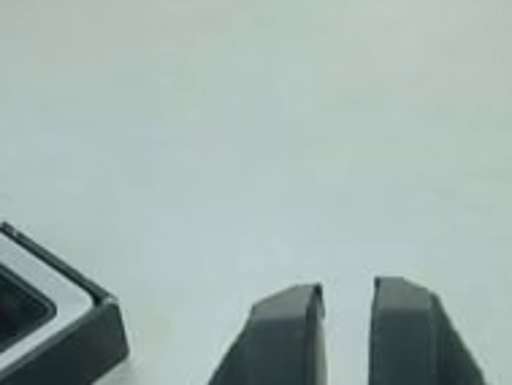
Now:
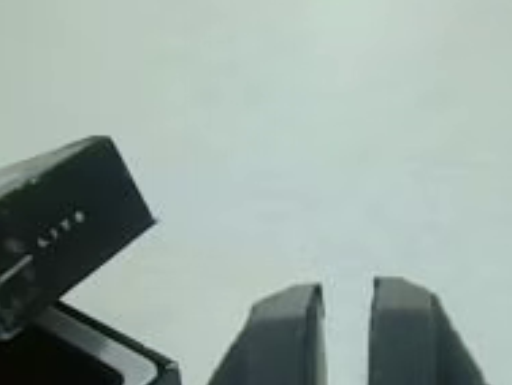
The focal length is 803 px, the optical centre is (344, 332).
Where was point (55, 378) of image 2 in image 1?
out of view
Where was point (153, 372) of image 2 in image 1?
[87, 304]
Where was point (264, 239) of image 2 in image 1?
[244, 180]
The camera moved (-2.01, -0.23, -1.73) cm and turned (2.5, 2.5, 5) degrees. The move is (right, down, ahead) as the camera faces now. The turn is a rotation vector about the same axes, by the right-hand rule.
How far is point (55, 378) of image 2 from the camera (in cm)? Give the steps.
Match in image 1: out of view, so can't triangulate
Depth ≈ 20.8 cm
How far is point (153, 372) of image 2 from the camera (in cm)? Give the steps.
Match in image 1: (87, 304)
Lens distortion: small
Without the rotation = (87, 304) rotated by (-2.5, -2.5, -5) degrees = (48, 363)
Disparity in x = 48 - 153 = -105 px
Pixels from centre = 48 - 344 = -296 px
Depth = (focal length * move right - pixels from centre * move ahead) / disparity = (803 * (-2.01) - (-296) * (-1.73)) / (-105) = (-1614.03 - 512.08) / (-105) = -2126.11 / (-105) = 20.2 cm
